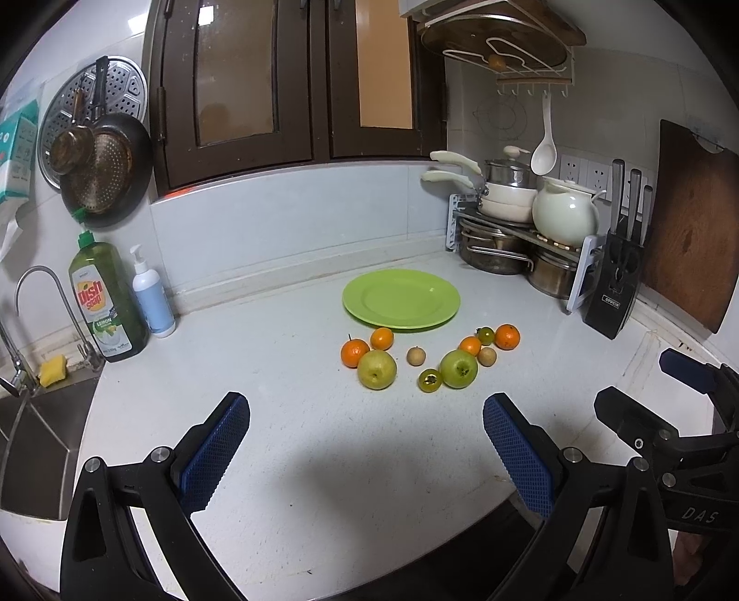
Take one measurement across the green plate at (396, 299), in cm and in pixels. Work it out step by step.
Real span ≈ 21.9 cm
Edges: (342, 299), (459, 299)
Span in the image = 459 - 342 = 117 px
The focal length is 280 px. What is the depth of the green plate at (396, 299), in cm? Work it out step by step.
Depth = focal length · real span / span in the image = 280 · 21.9 / 117 = 52.4 cm
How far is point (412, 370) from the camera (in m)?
0.39
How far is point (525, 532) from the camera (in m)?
0.18
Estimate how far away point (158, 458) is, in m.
0.06
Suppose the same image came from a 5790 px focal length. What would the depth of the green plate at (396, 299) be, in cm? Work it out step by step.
Depth = focal length · real span / span in the image = 5790 · 21.9 / 117 = 1083.8 cm
